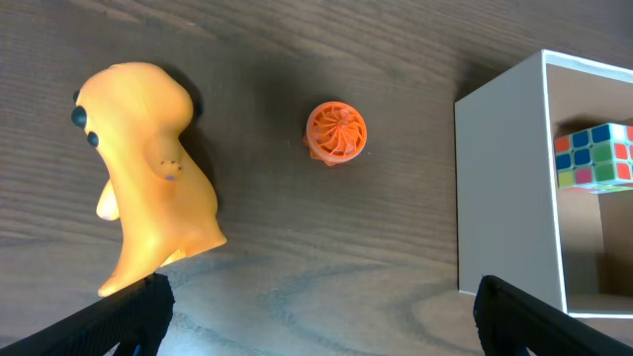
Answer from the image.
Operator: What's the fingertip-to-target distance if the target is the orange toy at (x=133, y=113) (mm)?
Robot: Around 169 mm
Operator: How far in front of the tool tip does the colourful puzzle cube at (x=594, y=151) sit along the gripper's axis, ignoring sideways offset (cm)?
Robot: Around 21.9 cm
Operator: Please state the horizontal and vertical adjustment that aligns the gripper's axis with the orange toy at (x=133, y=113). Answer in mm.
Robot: 114 mm to the left and 22 mm up
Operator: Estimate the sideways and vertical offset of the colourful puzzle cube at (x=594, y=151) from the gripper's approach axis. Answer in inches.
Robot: 10.5 in to the right and 1.6 in down
